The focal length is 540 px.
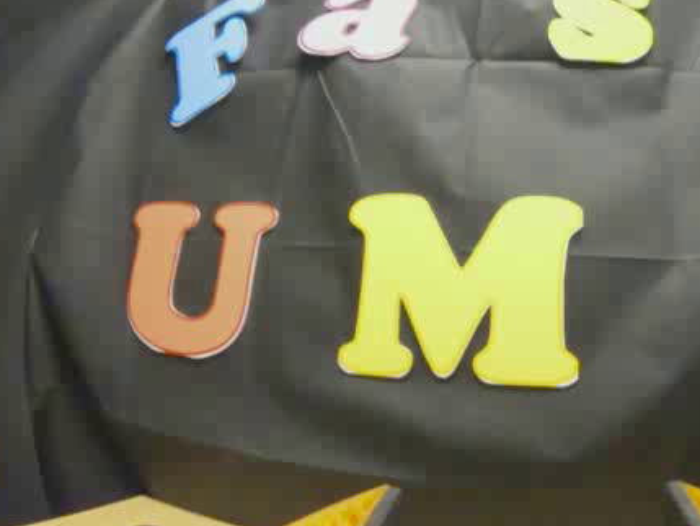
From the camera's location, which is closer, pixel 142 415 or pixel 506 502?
pixel 506 502

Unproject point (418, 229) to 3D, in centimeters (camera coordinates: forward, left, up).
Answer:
(78.2, -10.2, 5.7)

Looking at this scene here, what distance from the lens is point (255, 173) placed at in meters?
0.896

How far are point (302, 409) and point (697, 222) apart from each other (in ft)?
2.247

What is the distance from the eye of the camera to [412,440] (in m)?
0.707

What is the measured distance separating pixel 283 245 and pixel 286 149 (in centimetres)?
19.5

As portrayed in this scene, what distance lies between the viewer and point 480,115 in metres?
0.815

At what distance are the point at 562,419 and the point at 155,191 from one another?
79.2 centimetres

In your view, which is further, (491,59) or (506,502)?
(491,59)

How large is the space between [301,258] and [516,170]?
37.1 cm

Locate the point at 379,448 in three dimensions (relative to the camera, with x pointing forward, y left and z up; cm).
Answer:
(72.3, -2.9, -30.3)

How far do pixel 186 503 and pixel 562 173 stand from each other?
0.915m

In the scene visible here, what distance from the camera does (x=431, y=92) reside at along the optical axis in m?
0.848

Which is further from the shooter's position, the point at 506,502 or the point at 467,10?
the point at 467,10

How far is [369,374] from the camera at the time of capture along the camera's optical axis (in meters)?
0.751

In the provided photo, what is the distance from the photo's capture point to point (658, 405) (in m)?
0.601

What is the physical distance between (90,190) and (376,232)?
54.7cm

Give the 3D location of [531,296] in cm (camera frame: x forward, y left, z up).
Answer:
(70.3, -25.4, -5.4)

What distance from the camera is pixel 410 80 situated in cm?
86.1

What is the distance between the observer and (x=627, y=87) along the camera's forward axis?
29.68 inches

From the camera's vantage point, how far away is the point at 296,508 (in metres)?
0.761
